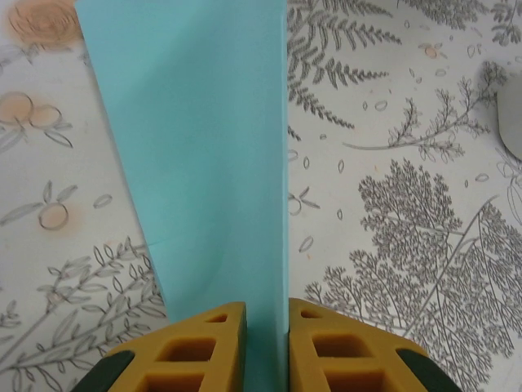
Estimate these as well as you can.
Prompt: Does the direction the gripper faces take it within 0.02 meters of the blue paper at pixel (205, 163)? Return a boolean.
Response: false

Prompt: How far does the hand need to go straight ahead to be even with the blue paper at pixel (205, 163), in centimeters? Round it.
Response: Around 4 centimeters to go.

